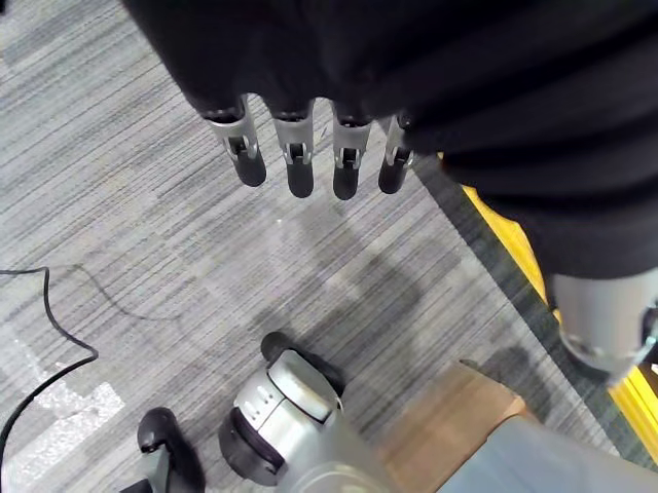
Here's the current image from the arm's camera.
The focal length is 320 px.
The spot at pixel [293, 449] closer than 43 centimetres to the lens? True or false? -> True
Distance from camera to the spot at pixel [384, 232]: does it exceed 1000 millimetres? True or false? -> False
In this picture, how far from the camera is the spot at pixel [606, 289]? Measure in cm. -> 6.6
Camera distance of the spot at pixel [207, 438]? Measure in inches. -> 23.4
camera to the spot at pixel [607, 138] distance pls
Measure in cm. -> 4.5
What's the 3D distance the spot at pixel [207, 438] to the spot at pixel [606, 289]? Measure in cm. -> 68.4
